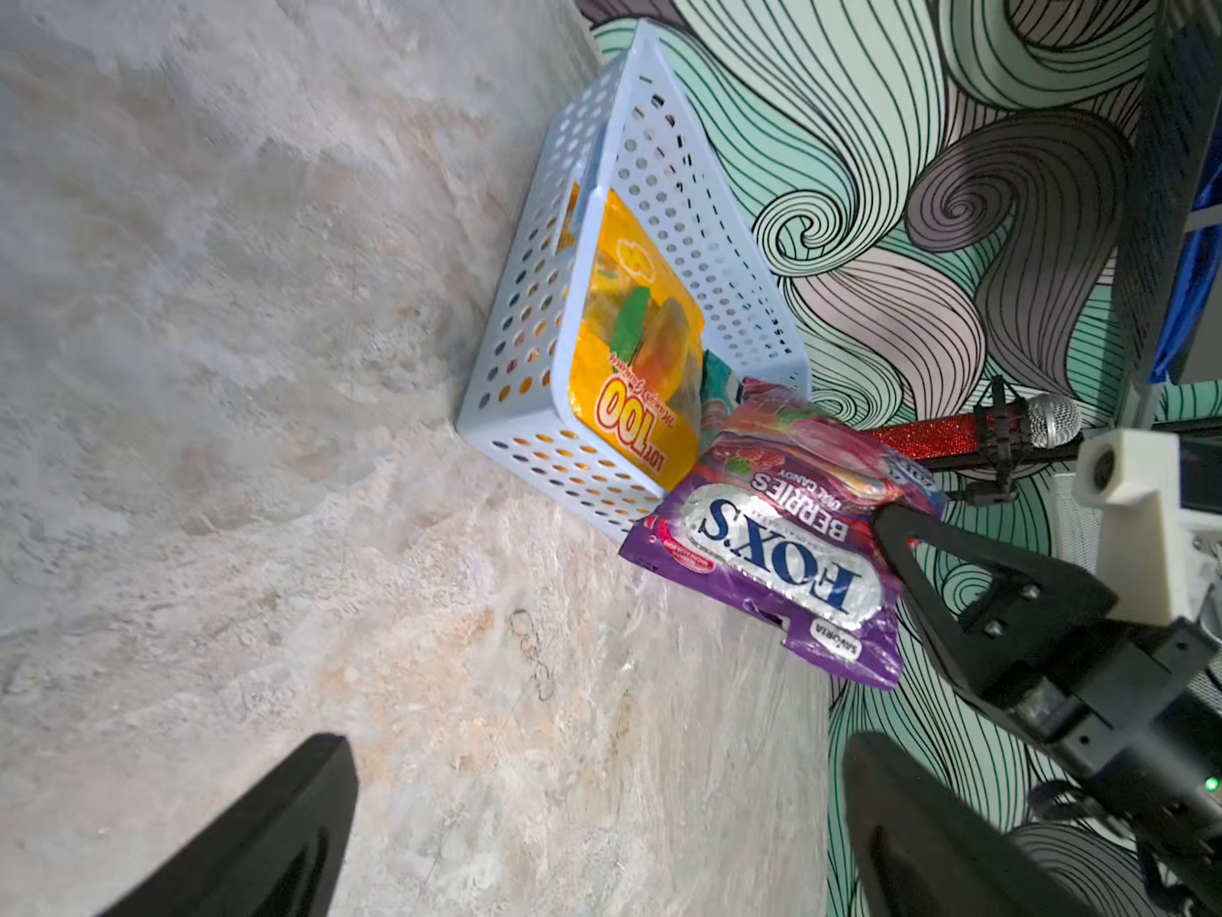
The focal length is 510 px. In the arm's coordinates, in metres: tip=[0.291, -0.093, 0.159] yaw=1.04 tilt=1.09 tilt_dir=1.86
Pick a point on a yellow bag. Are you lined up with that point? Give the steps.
Yellow bag: pixel (638, 348)
Going straight down, the gripper lands at: (261, 679)
Gap right in the picture ≈ 0.152 m
Gap up in the picture ≈ 0.159 m
Picture right, in the arm's axes = (cos(yaw), sin(yaw)) = (cos(1.04), sin(1.04)) = (0.506, 0.862)
Picture up, in the arm's axes = (-sin(yaw), cos(yaw)) = (-0.862, 0.506)
Move = gap right · picture right + gap up · picture up = 0.152 · (0.506, 0.862) + 0.159 · (-0.862, 0.506) = (-0.060, 0.211) m
New position = tip + move = (0.291, -0.093) + (-0.060, 0.211) = (0.231, 0.118) m
Distance to move = √((-0.060)² + 0.211²) = 0.219 m
Lined up (within 0.02 m)? 0.219 ≥ 0.02, so no
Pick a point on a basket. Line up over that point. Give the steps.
Basket: pixel (664, 183)
Going straight down, the gripper lands at: (261, 679)
Gap right in the picture ≈ 0.213 m
Gap up in the picture ≈ 0.313 m
Picture right, in the arm's axes = (cos(yaw), sin(yaw)) = (cos(1.04), sin(1.04)) = (0.506, 0.862)
Picture up, in the arm's axes = (-sin(yaw), cos(yaw)) = (-0.862, 0.506)
Move = gap right · picture right + gap up · picture up = 0.213 · (0.506, 0.862) + 0.313 · (-0.862, 0.506) = (-0.162, 0.342) m
New position = tip + move = (0.291, -0.093) + (-0.162, 0.342) = (0.129, 0.249) m
Distance to move = √((-0.162)² + 0.342²) = 0.378 m
Already lined up (within 0.02 m)? 0.378 ≥ 0.02, so no
